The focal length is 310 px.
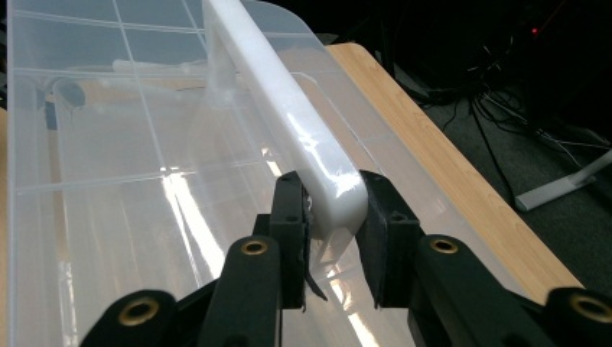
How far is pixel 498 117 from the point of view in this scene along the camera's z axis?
5.310ft

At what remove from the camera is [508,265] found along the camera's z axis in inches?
14.12

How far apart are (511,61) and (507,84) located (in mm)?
154

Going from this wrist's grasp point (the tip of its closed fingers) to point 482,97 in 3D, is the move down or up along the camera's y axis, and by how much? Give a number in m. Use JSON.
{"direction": "up", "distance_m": 0.411}

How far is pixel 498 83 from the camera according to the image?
171.0 cm

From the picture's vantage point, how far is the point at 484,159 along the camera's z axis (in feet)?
4.668

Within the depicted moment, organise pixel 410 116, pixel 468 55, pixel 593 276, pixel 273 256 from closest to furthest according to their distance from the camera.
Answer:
pixel 273 256, pixel 410 116, pixel 593 276, pixel 468 55

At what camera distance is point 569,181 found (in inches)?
54.00

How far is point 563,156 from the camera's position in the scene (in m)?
1.524

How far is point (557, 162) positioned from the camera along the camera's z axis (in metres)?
1.489

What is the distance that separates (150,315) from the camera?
5.3cm

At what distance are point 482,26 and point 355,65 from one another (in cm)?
108.8

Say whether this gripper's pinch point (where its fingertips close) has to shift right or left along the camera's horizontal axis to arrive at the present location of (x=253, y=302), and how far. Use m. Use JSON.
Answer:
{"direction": "left", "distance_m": 0.018}

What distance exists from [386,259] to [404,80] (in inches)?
66.28

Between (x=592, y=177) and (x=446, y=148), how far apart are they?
1.424 m

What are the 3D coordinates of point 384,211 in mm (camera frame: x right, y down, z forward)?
(20, 10, 79)

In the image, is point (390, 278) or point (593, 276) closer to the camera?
point (390, 278)

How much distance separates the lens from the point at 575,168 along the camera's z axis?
58.32 inches

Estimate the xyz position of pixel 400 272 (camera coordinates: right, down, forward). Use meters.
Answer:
(0.023, 0.024, 0.075)

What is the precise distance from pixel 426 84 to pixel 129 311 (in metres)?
1.734

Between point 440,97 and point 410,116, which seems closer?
point 410,116

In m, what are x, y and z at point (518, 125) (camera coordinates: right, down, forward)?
(1.092, -0.247, 1.594)

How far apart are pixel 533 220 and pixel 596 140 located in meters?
0.738

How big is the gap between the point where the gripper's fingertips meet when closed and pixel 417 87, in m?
1.644

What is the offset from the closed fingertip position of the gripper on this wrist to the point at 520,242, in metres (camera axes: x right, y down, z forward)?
(0.254, 0.078, 0.269)

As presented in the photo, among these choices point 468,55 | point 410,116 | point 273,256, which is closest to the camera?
point 273,256

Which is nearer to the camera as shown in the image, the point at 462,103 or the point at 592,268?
the point at 592,268
